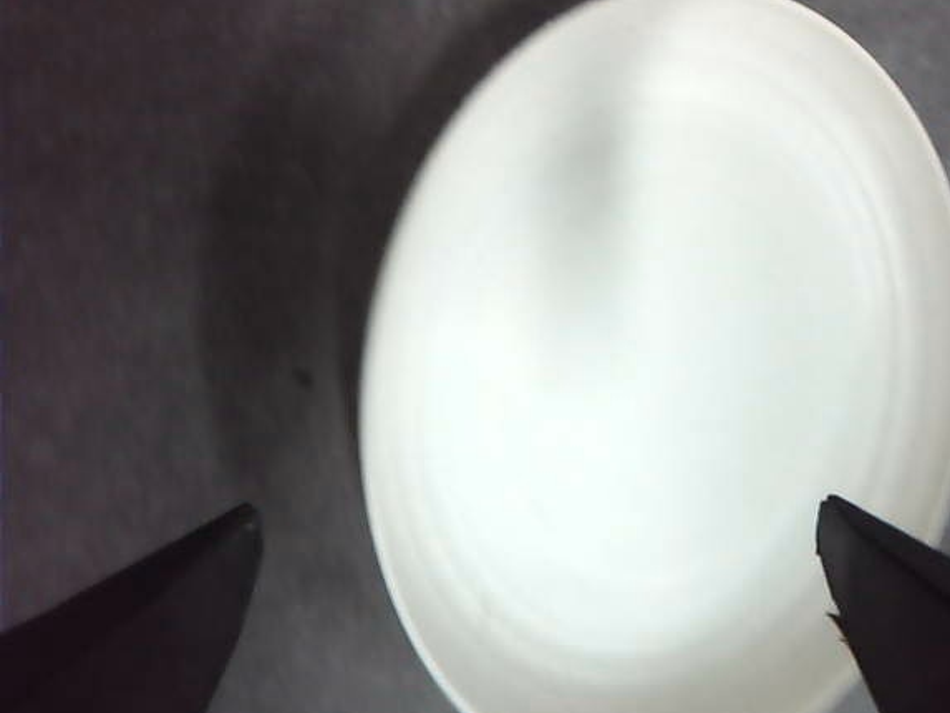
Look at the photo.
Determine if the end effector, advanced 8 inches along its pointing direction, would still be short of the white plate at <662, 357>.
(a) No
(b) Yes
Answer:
a
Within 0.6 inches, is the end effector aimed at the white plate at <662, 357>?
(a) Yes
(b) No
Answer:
b
